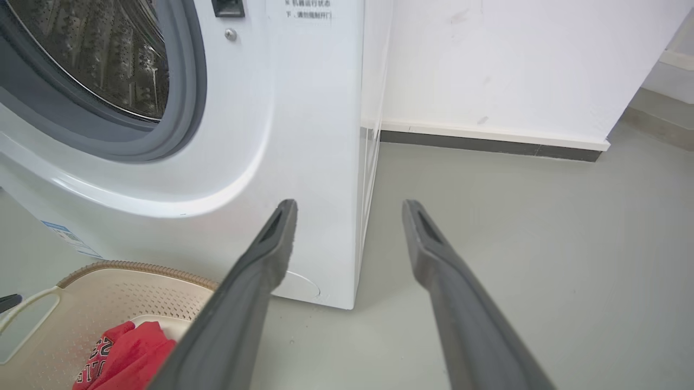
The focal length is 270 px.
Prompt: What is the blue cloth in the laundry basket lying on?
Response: The cloth is red, not blue; it lies on the basket's bottom.

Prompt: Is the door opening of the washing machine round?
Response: Yes, it's round.

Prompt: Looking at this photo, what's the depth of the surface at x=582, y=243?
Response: about 59.7 centimetres

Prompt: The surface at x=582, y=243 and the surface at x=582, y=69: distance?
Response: about 43.2 centimetres

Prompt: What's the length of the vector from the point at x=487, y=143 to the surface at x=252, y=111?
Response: about 79.5 centimetres

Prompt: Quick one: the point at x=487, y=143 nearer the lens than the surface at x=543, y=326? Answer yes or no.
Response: no

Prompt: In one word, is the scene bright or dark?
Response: Bright

